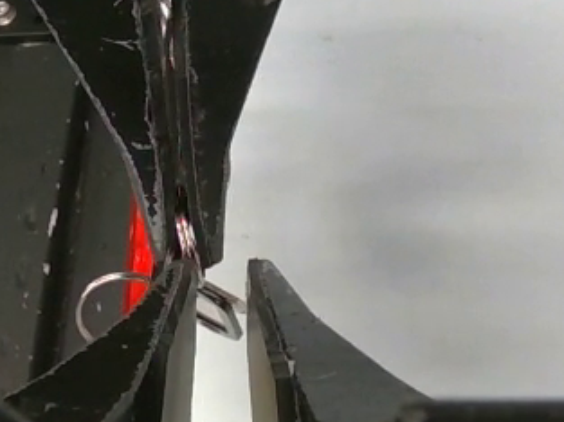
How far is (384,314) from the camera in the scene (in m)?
0.328

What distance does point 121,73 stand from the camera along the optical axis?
0.123m

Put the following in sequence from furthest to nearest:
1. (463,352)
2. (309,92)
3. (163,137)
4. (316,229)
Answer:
(309,92), (316,229), (463,352), (163,137)

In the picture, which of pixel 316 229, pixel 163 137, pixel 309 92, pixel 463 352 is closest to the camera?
pixel 163 137

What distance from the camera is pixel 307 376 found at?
3.39 inches

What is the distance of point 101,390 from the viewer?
0.080 metres

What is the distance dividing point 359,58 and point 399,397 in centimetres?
31.2

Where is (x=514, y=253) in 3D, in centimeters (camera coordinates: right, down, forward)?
(10.6, 1.9, 33.4)

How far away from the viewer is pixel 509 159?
0.350 meters

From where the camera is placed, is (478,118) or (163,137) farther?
(478,118)

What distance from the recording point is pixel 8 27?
389 millimetres

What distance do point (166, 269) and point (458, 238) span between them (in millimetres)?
227

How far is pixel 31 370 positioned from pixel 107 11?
257mm

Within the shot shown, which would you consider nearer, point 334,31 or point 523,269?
point 523,269

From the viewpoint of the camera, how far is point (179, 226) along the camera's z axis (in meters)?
0.157

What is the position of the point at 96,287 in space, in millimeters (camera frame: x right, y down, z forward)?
(-91, 38, 342)

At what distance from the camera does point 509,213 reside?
1.116 feet

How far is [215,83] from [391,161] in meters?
0.236

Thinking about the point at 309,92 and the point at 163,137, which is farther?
the point at 309,92

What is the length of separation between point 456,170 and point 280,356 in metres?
0.272

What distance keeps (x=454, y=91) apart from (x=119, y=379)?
31.1 centimetres

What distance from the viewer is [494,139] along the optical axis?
35.4 centimetres

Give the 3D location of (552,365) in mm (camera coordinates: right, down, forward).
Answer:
(116, 66, 316)
